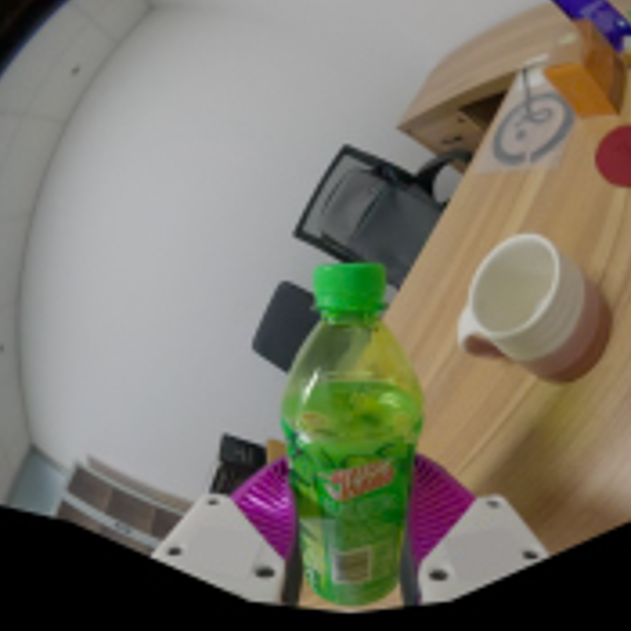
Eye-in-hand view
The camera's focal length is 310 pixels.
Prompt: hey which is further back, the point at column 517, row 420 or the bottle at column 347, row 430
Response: point at column 517, row 420

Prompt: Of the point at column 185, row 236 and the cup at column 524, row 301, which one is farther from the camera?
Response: point at column 185, row 236

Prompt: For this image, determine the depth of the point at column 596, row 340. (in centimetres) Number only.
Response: 13.9

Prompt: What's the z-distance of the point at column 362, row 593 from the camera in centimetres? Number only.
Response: 10.6

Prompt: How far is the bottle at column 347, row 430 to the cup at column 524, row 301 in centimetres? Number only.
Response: 18.2

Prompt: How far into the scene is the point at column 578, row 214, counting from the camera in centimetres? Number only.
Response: 19.4

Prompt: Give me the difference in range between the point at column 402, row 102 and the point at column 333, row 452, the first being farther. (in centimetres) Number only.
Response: 120.8

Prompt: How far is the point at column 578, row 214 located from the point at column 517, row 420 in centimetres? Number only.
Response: 19.0

